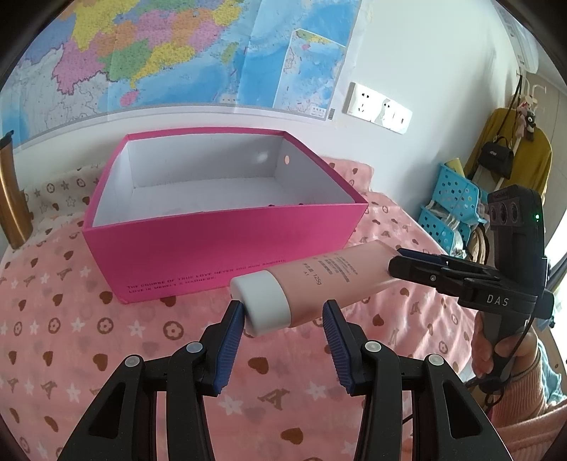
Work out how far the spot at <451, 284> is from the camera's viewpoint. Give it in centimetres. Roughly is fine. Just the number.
12
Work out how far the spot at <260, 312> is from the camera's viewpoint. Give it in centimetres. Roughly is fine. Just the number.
11
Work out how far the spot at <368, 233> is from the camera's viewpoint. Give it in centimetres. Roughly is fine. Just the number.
38
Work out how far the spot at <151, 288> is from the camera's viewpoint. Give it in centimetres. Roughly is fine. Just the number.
19
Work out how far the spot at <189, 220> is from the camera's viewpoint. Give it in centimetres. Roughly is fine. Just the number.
16
